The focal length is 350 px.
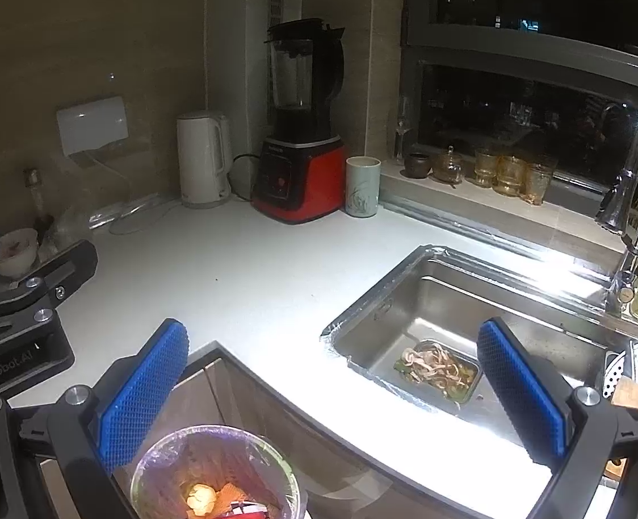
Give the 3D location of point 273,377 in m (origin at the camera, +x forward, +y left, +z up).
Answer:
(0.463, 0.062, -0.164)

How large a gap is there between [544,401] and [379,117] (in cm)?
93.4

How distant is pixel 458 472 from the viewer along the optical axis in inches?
12.96

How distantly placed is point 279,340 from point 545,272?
580mm

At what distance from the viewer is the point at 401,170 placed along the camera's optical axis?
93.5 centimetres

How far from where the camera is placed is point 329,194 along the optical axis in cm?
87.0

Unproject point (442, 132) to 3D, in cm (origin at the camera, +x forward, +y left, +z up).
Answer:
(92.6, -35.9, 36.3)

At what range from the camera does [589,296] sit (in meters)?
0.578

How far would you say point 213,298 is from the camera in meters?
0.604

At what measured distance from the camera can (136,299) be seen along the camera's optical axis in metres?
0.588

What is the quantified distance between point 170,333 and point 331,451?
0.418m

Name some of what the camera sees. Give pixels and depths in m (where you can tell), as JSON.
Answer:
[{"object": "steel sink", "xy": [423, 297], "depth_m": 0.809}, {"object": "faucet", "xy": [633, 166]}]

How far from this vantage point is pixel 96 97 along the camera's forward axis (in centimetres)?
69.5

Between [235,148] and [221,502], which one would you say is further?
[235,148]

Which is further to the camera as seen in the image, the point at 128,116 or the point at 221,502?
the point at 128,116

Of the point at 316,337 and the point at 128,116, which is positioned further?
the point at 128,116

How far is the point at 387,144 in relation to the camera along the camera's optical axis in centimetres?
97.7

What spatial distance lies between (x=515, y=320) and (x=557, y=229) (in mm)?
223
